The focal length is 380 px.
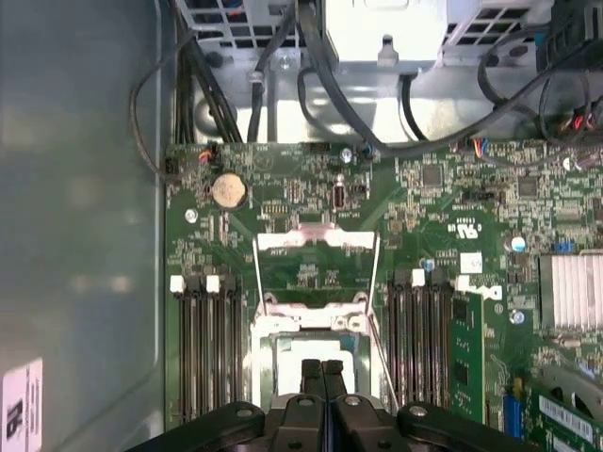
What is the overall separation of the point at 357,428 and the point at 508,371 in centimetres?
16.9

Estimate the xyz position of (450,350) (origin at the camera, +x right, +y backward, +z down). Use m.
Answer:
(0.087, -0.212, 0.069)

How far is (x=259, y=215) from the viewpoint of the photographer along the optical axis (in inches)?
8.91

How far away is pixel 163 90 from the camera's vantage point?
0.753ft

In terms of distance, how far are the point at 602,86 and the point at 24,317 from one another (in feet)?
0.981

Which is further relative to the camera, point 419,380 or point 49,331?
point 419,380

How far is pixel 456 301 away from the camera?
0.679ft

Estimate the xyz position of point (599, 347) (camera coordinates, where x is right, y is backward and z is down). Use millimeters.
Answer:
(178, -220, 70)

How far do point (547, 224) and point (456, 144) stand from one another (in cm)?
7.3

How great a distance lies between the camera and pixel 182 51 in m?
0.243

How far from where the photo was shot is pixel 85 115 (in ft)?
0.498

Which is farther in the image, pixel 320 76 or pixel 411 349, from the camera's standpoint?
pixel 411 349

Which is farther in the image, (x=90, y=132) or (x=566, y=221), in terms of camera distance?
(x=566, y=221)

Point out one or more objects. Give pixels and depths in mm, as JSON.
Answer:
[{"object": "green board", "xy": [443, 198], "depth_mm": 225}]

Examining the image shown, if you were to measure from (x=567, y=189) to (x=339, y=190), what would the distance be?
140 mm

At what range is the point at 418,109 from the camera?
24.0 centimetres

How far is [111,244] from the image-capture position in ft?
0.561

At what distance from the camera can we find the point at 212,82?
23.7 centimetres
